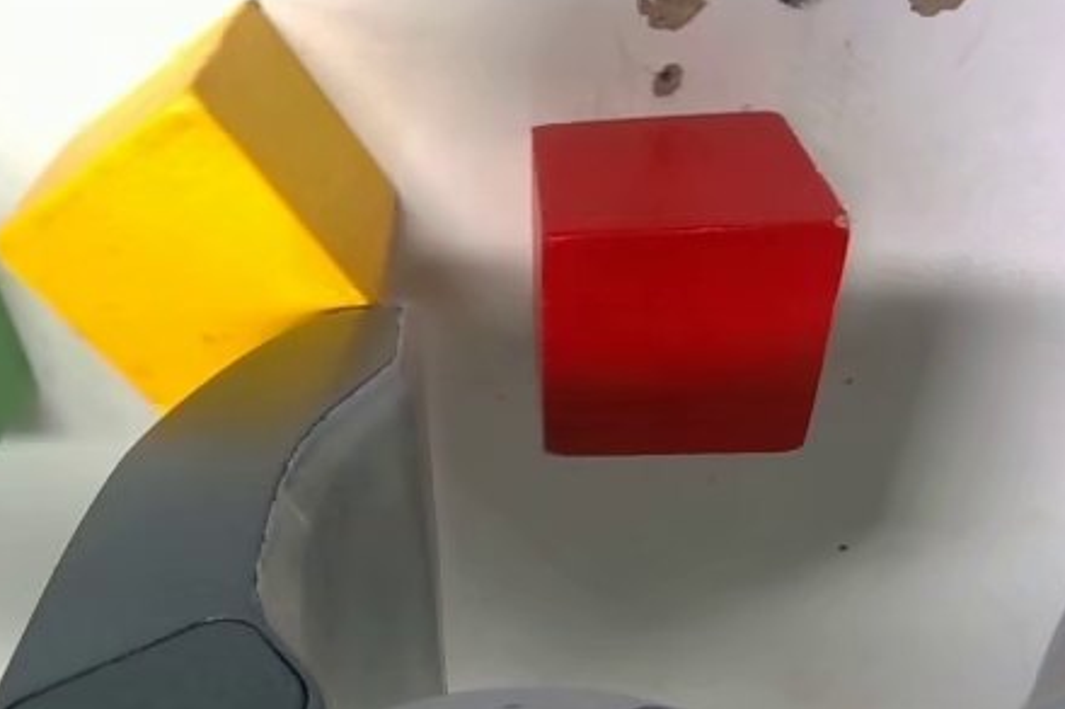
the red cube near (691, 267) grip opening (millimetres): 40
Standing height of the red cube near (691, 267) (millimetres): 41
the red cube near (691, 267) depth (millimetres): 125
